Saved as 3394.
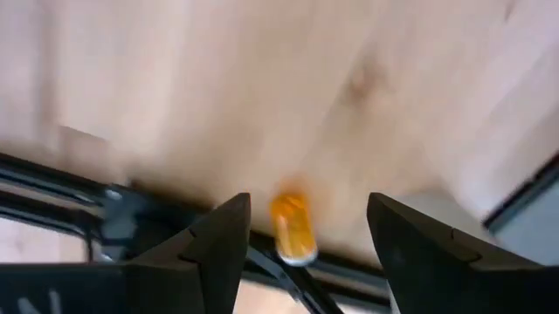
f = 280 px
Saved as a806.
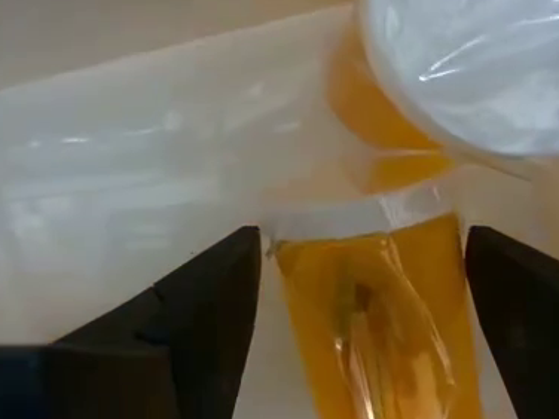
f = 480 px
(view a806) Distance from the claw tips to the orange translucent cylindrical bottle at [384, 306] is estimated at 0.013 m.
